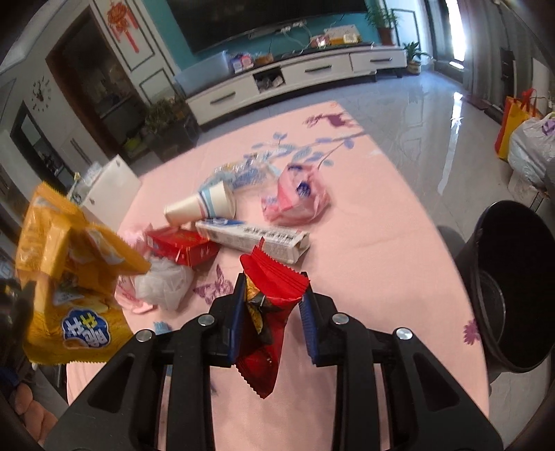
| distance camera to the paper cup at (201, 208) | 268 mm. |
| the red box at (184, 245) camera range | 239 mm. |
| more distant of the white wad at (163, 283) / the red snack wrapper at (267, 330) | The white wad. |
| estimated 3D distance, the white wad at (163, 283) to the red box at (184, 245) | 53 mm. |
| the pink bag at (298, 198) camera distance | 229 mm. |
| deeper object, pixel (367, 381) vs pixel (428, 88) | Pixel (428, 88). |
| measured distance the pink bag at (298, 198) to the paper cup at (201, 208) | 128 mm. |
